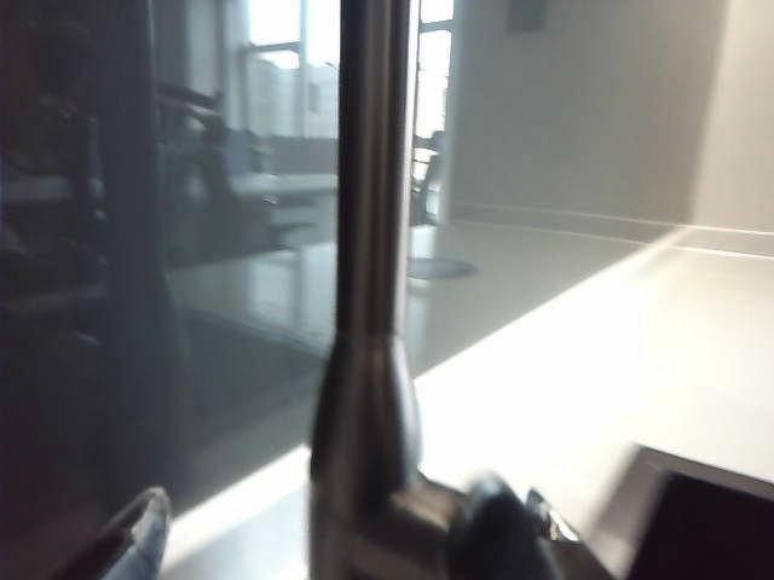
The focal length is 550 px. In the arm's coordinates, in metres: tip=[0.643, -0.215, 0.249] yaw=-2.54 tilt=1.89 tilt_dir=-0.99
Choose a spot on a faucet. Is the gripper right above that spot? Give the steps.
Faucet: pixel (385, 522)
Going straight down, the gripper lands: below the picture
Error right in the picture ≈ 0.002 m
Error up in the picture ≈ 0.072 m
Picture right, in the arm's axes = (cos(yaw), sin(yaw)) = (cos(-2.54), sin(-2.54)) = (-0.824, -0.566)
Picture up, in the arm's axes = (-sin(yaw), cos(yaw)) = (0.566, -0.824)
Move = error right · picture right + error up · picture up = 0.002 · (-0.824, -0.566) + 0.072 · (0.566, -0.824) = (0.039, -0.060) m
New position = tip + move = (0.643, -0.215) + (0.039, -0.060) = (0.682, -0.275) m
Distance to move = √(0.039² + (-0.060)²) = 0.072 m
Lined up (within 0.02 m)? 0.072 ≥ 0.02, so no
